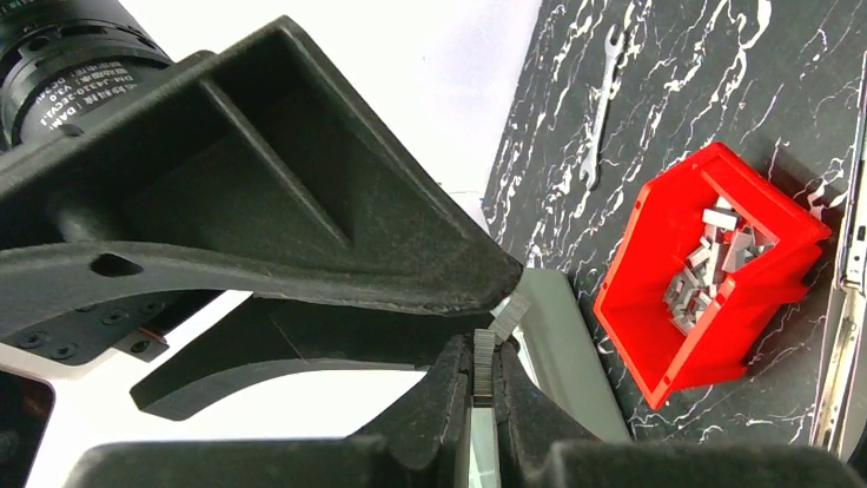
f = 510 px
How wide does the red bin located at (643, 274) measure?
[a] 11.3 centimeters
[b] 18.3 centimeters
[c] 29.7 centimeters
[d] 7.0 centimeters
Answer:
[b] 18.3 centimeters
